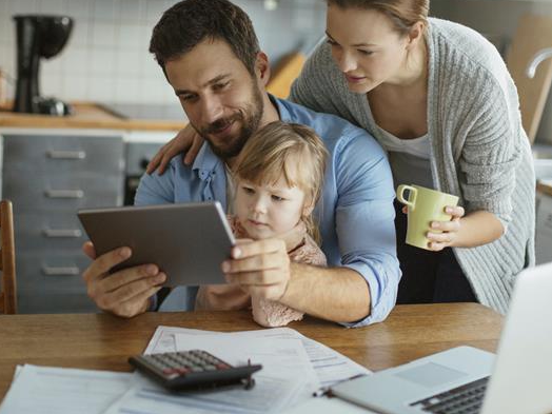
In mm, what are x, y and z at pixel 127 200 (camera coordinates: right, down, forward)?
(-599, -26, 3838)

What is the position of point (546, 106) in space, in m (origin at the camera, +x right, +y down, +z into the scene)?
(1.18, -0.44, 4.23)

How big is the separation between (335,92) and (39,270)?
1.93 m

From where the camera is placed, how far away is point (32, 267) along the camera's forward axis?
376 cm

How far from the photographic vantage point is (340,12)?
6.44 ft

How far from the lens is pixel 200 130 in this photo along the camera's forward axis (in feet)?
6.77

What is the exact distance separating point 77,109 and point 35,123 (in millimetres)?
491

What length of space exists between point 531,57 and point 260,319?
2.87m

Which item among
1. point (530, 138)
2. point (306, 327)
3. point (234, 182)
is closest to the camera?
point (306, 327)

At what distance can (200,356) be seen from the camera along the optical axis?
145 cm

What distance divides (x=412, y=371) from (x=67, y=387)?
0.53 m

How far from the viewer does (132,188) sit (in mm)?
3799

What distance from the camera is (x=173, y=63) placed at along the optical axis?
202 centimetres

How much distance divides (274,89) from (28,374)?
310 centimetres

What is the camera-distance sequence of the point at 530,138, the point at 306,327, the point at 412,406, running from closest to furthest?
the point at 412,406 < the point at 306,327 < the point at 530,138

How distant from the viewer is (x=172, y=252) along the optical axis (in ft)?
5.21

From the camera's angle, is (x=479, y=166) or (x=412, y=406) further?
(x=479, y=166)

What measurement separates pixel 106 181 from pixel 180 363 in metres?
2.41

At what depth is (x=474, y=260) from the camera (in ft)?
7.36

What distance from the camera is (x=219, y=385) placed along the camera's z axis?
4.54ft

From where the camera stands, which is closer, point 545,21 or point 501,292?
point 501,292

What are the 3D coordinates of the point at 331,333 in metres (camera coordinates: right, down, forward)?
(0.10, 0.22, 1.69)
